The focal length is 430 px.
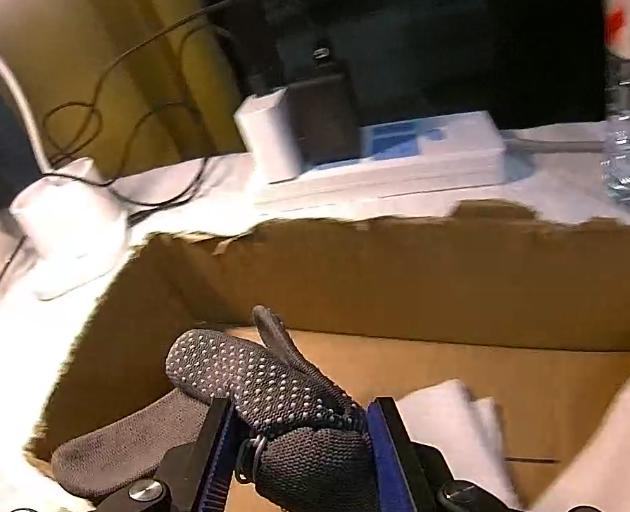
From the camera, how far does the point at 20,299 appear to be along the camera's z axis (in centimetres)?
33.7

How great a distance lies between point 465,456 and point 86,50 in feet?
1.716

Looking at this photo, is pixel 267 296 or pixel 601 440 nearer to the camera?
pixel 601 440

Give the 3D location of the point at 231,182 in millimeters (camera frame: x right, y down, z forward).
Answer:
(-73, -65, 376)

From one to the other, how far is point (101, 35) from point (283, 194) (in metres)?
0.331

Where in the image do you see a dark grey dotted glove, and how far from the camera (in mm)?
(266, 391), 118 mm

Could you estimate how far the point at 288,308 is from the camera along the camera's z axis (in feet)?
0.698

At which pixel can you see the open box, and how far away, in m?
(449,286), 0.174 m

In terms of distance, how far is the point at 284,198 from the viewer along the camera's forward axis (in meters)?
0.314

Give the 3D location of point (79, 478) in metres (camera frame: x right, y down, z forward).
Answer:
(-0.073, 0.068, 0.107)

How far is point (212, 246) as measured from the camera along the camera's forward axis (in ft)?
0.659

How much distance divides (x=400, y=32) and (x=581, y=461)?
2.422 ft

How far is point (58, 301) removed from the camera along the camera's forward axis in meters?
0.318

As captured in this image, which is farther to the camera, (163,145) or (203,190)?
(163,145)

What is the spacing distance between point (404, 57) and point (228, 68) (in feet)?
1.158

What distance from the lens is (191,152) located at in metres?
0.573

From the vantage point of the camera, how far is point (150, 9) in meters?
0.427

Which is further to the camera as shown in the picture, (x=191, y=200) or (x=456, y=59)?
(x=456, y=59)

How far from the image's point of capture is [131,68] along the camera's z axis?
470 mm
